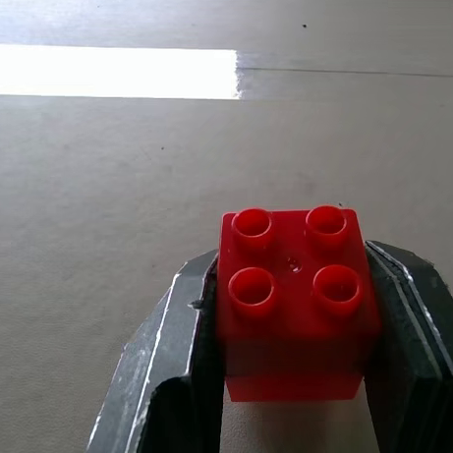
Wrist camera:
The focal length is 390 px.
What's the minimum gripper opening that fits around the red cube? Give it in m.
0.029 m
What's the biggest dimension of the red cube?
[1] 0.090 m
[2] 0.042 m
2
